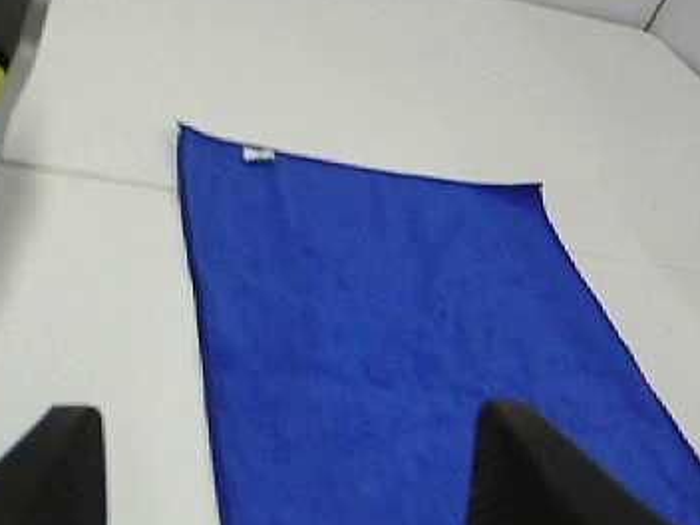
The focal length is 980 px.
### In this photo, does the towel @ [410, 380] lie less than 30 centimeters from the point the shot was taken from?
no

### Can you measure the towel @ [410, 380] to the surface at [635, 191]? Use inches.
~16.5 inches

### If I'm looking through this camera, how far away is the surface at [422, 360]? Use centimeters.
~64.1 centimeters

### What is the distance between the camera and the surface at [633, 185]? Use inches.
~37.3 inches

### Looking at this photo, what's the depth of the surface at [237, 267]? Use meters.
~0.647 meters

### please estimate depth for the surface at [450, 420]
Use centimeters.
~60.7 centimeters

